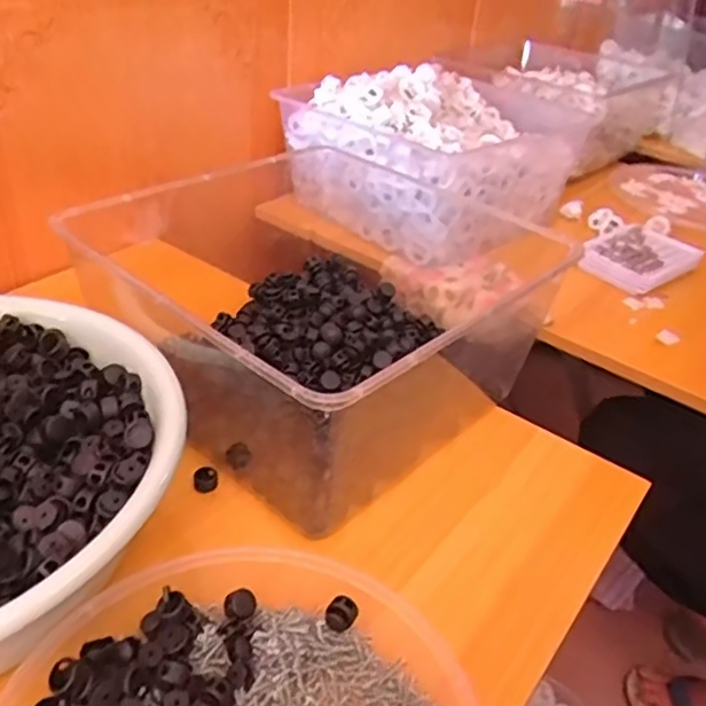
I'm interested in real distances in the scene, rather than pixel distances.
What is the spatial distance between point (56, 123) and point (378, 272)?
0.369 metres

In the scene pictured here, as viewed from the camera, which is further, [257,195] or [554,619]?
[257,195]

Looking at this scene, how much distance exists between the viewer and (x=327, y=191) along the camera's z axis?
81.0 cm

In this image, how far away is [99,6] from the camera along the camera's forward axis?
65.7cm

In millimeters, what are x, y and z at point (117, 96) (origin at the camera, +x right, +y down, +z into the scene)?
(-251, -273, 721)

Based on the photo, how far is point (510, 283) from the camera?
698 mm

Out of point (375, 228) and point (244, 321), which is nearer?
point (244, 321)

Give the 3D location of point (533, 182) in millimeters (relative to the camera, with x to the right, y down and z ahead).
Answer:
(218, -205, 816)

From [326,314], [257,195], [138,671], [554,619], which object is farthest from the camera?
[257,195]

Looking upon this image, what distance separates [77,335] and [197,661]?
24.3 cm

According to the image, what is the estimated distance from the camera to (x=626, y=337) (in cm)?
76.4

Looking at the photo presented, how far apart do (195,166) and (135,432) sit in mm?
500

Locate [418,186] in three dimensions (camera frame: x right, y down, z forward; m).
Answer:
(0.069, -0.174, 0.706)

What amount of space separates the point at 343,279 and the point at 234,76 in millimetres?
310

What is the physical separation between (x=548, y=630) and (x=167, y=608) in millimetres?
230

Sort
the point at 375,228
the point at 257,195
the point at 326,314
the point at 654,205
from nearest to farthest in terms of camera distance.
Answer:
the point at 326,314, the point at 375,228, the point at 257,195, the point at 654,205

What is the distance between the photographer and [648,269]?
0.756 meters

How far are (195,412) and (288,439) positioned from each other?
0.261ft

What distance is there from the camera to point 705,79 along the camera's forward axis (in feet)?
4.861

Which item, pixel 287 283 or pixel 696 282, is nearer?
pixel 287 283

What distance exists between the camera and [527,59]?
120.3 centimetres

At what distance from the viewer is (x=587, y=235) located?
2.989ft

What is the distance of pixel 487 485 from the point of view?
49.9 centimetres
